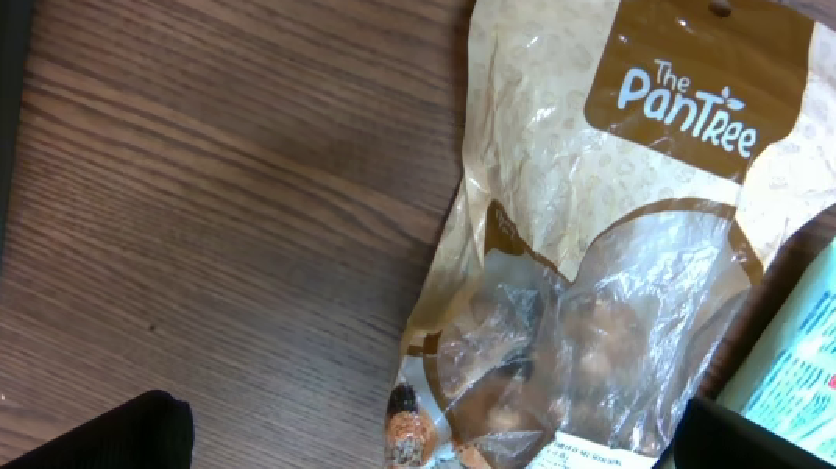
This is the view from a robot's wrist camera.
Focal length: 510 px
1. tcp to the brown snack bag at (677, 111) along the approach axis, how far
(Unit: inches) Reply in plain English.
Still 3.5 inches.
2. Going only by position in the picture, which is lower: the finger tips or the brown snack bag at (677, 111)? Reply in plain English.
In the picture, the finger tips appear lower than the brown snack bag at (677, 111).
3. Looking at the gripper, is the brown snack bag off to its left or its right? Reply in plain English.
Pretty sure it's right.
